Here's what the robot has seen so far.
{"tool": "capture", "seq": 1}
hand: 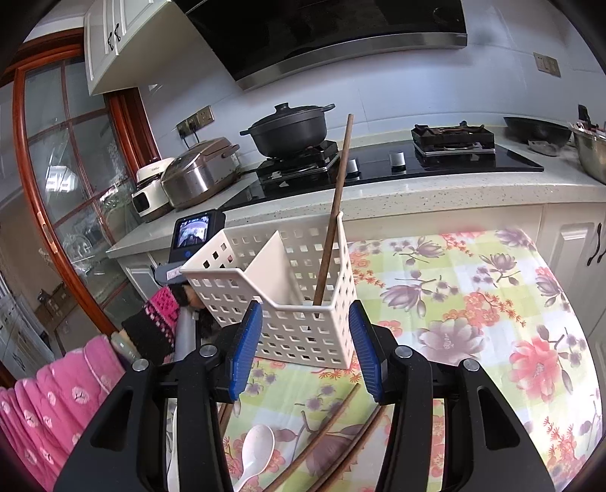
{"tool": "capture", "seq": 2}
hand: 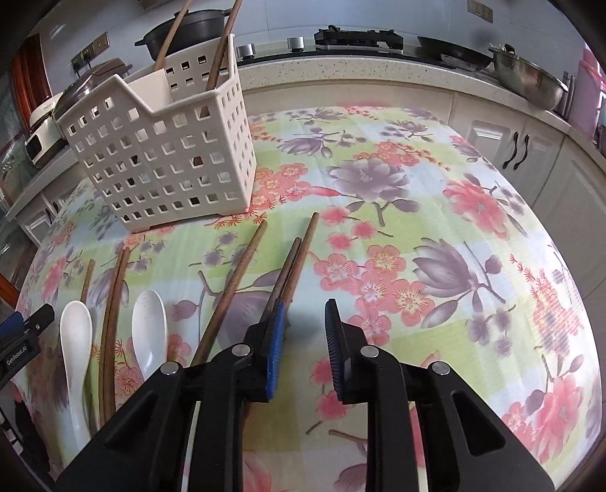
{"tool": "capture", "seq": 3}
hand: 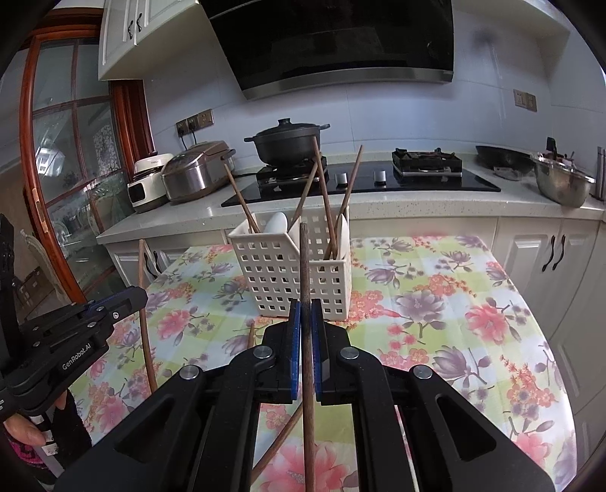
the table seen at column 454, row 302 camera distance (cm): 30.8
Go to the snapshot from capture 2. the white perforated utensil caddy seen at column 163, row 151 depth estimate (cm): 13.6
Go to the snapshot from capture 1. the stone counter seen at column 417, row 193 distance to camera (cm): 33.8
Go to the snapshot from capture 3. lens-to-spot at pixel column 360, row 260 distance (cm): 46.4
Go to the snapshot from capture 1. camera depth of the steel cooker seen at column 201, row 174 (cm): 75.4
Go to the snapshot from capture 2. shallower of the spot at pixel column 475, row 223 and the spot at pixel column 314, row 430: spot at pixel column 314, row 430
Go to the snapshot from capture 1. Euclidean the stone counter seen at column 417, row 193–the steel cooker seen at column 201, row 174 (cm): 71.5
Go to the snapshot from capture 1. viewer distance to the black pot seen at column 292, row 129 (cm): 55.9
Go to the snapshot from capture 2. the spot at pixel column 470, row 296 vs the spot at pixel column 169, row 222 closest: spot at pixel column 470, row 296
